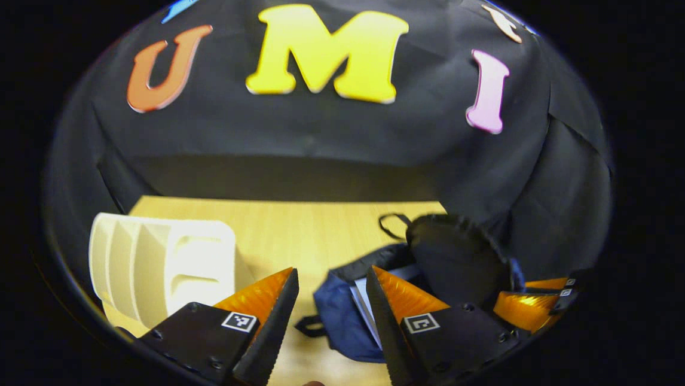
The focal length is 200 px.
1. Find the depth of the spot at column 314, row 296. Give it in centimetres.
31.0 cm
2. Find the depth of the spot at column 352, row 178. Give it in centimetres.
53.9 cm
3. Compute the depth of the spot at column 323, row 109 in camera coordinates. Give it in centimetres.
40.1 cm
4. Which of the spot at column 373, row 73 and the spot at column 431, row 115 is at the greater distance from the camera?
The spot at column 431, row 115
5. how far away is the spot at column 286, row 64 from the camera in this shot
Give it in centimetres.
31.7 cm
